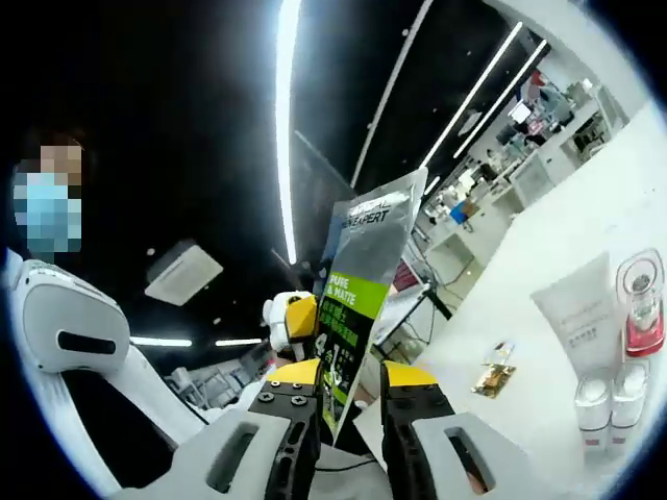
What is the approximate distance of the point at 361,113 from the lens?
2589mm

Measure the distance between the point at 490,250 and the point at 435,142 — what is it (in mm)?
3223

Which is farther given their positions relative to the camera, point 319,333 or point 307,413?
point 319,333

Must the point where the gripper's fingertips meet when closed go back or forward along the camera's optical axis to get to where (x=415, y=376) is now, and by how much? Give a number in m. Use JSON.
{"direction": "back", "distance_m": 0.042}

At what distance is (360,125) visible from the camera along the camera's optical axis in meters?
2.81

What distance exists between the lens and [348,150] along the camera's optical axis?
10.473 ft

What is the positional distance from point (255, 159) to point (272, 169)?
290 millimetres

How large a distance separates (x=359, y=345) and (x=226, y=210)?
2.80 metres

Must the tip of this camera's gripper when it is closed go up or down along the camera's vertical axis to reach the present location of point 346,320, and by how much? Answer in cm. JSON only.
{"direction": "up", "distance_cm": 1.9}

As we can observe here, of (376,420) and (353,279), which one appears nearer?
(353,279)

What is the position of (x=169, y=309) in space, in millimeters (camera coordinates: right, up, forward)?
(-3001, -850, 2741)

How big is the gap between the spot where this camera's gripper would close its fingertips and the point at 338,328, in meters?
0.02

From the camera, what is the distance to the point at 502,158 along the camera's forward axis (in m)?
3.63

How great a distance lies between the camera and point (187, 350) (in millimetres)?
3797

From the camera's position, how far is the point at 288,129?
180.7cm

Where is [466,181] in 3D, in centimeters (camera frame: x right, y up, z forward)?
(292.3, 191.2, 459.5)

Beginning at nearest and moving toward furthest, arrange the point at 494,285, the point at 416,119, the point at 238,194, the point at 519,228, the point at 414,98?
the point at 494,285 < the point at 519,228 < the point at 238,194 < the point at 414,98 < the point at 416,119

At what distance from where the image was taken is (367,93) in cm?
229.8

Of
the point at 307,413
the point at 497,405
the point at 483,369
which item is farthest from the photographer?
the point at 483,369

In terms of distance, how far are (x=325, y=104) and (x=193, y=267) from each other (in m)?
2.53

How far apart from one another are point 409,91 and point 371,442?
3.95m

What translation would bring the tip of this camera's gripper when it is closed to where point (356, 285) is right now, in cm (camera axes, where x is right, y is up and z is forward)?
(-0.6, 4.0, 0.0)

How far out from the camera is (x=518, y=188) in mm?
1245

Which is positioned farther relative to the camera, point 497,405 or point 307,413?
point 497,405

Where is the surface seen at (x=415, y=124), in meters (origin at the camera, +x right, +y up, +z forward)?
(1.309, 2.602, 3.510)

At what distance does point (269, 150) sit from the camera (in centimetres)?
213.5

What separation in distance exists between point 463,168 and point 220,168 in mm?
5298
